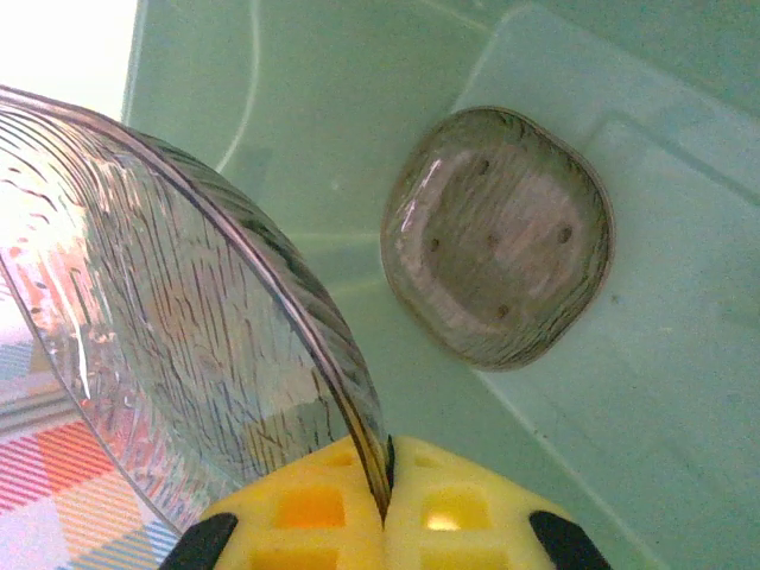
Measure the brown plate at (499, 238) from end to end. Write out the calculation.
Real size ≈ 14.3 cm
Opposite edges: (405, 166), (583, 309)
Apparent size = √((583 - 405)² + (309 - 166)²) = 228 px
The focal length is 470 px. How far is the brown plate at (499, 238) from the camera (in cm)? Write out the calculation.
Depth = focal length · real size / apparent size = 470 · 14.3 / 228 = 29.5 cm
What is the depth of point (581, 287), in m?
0.249
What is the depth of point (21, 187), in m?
0.127
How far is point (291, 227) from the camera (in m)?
0.291
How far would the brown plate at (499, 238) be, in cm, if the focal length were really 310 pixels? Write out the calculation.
Depth = focal length · real size / apparent size = 310 · 14.3 / 228 = 19.4 cm
